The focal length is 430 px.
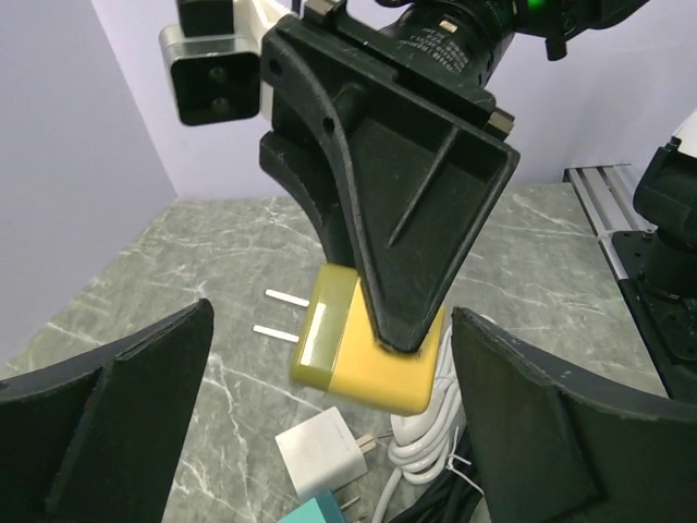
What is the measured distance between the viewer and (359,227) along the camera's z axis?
14.1 centimetres

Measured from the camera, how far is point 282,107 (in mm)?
179

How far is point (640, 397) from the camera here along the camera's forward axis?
75mm

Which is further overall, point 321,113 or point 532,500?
point 321,113

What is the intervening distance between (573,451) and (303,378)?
80mm

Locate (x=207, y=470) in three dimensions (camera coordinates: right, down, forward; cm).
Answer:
(-11.9, 17.6, 36.2)

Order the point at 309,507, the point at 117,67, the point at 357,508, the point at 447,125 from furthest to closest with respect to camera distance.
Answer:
the point at 117,67, the point at 357,508, the point at 309,507, the point at 447,125

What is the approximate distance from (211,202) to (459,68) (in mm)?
678

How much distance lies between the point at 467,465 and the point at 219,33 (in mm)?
305

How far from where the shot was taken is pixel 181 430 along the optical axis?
12.2 centimetres

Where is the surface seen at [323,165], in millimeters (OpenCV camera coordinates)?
(-10, -42, 180)

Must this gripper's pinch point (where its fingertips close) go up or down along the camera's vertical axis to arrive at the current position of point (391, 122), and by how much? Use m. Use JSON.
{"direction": "up", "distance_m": 0.069}

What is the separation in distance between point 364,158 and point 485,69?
0.307 ft

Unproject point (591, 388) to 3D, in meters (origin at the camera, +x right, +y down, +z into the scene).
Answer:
(0.046, 0.023, 0.079)

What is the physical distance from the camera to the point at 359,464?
1.063 feet

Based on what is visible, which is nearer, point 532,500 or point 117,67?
point 532,500

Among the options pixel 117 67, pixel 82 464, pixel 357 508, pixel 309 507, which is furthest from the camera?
pixel 117 67

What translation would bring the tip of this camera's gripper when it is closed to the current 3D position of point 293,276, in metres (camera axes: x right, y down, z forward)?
(-0.065, -0.002, 0.415)

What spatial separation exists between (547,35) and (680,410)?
212 millimetres

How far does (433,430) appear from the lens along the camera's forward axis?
31.4 cm

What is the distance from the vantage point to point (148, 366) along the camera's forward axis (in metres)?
0.102

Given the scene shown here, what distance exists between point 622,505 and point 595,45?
667 mm

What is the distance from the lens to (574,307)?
0.443m

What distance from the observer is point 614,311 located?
0.431 meters

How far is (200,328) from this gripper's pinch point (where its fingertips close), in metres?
0.043

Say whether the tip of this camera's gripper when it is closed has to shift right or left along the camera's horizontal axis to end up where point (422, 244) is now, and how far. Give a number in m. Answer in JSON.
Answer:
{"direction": "right", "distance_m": 0.031}

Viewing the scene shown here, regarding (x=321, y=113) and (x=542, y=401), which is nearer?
(x=542, y=401)
